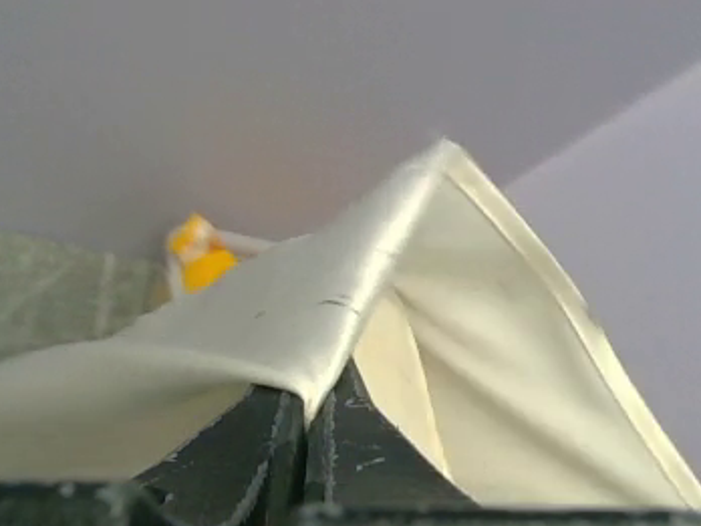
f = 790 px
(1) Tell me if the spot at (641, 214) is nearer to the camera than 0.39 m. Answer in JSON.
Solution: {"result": false}
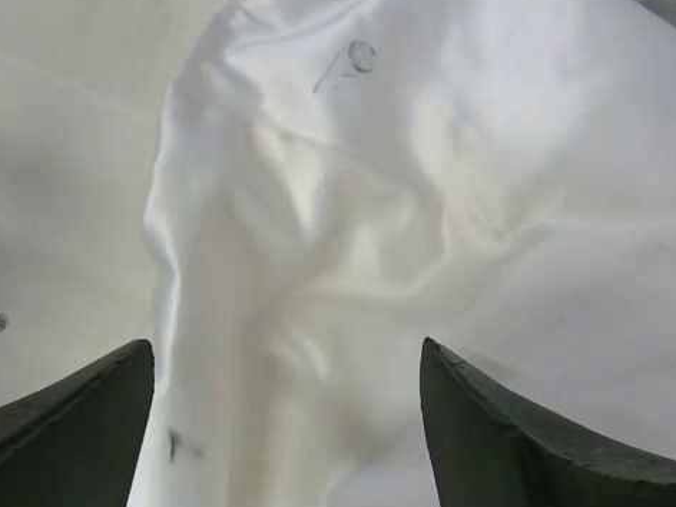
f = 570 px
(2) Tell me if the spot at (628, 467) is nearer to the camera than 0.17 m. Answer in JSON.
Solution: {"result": true}
